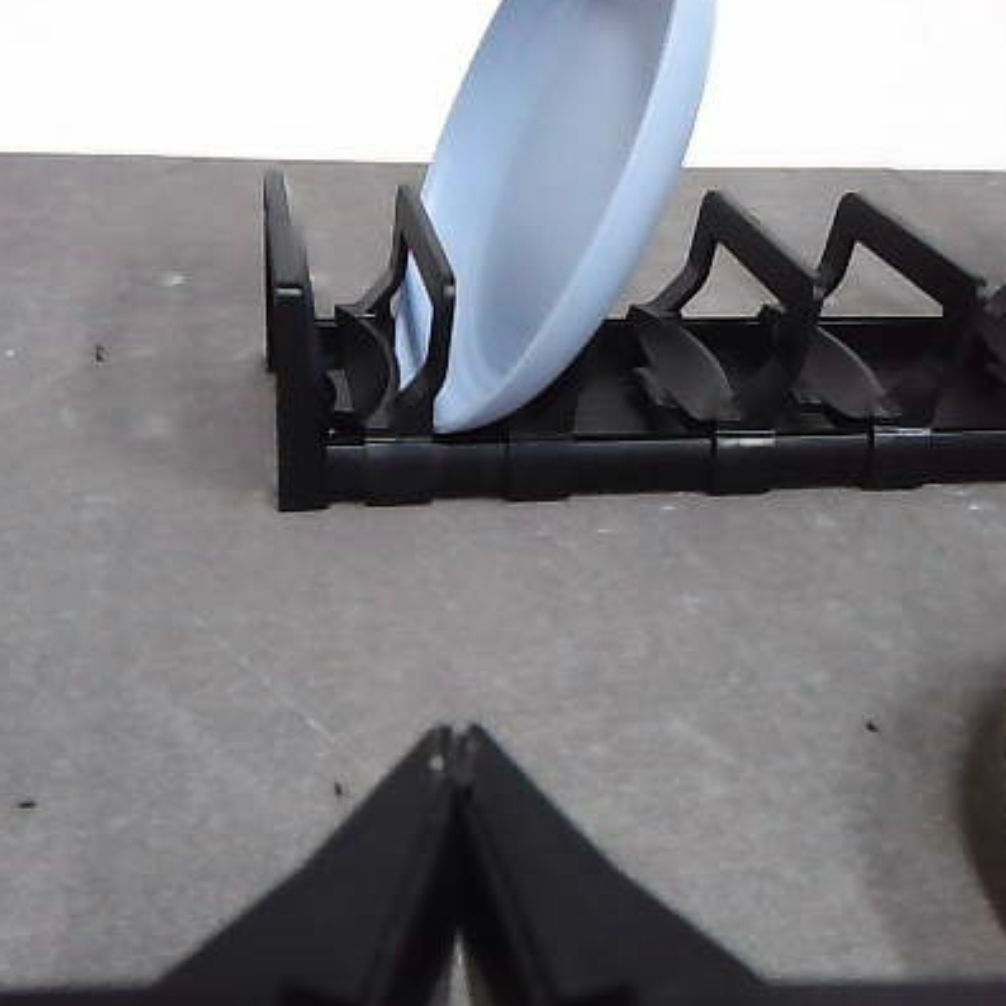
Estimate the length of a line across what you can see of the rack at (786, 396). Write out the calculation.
True size ~ 10.5 cm
Opposite edges: (752, 215), (758, 491)
Size in pixels = sqrt((758 - 752)**2 + (491 - 215)**2) = 276 px
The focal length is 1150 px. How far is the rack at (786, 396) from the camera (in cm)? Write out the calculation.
Distance from the camera = focal length * true size / size in pixels = 1150 * 10.5 / 276 = 43.8 cm
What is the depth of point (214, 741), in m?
0.29
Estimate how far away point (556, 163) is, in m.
0.42
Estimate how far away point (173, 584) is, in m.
0.34
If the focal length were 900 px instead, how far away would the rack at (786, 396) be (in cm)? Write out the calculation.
Distance from the camera = focal length * true size / size in pixels = 900 * 10.5 / 276 = 34.2 cm
